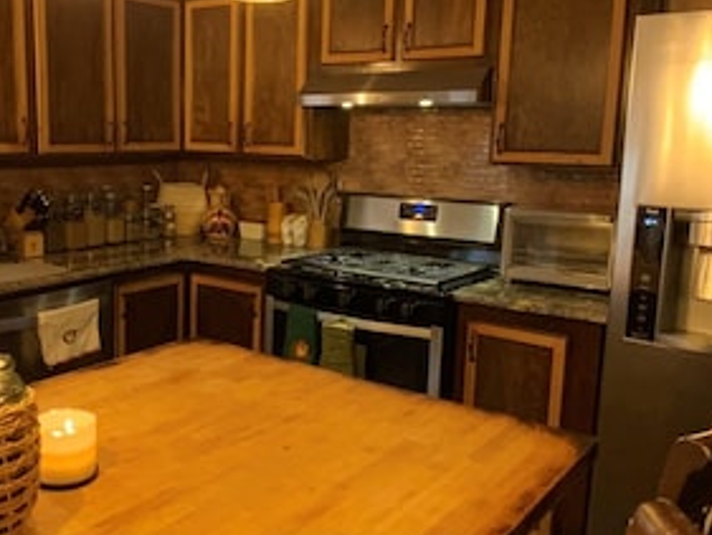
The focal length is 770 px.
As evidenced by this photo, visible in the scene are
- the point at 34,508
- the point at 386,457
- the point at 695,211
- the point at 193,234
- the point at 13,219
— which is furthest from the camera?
the point at 193,234

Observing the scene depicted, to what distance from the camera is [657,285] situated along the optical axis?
7.74ft

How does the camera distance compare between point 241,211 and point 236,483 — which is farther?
point 241,211

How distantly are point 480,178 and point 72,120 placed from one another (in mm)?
1752

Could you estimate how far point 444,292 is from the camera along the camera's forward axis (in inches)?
110

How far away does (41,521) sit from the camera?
105 centimetres

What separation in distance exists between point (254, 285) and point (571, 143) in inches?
52.1

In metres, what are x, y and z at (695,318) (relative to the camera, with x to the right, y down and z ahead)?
(0.93, 0.14, 2.41)

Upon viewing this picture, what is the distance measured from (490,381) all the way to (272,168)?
1666 mm

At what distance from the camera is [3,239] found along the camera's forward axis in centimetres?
307

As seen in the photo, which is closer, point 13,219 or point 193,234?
point 13,219

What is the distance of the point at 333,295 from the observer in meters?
2.99

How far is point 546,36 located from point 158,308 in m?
1.87

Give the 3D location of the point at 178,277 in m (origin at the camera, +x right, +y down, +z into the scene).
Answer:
(-0.81, 0.04, 3.39)

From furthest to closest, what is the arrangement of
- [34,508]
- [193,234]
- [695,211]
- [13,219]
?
[193,234] > [13,219] > [695,211] > [34,508]

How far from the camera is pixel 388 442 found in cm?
142

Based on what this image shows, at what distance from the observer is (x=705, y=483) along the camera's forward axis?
3.19ft

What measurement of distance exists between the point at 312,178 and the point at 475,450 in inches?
97.2

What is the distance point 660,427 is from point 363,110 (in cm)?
182

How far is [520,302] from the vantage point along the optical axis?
106 inches

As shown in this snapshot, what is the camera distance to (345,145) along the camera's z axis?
142 inches

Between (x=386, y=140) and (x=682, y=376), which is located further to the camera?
(x=386, y=140)

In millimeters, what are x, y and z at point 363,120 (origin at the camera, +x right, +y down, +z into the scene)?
(11, -677, 3573)
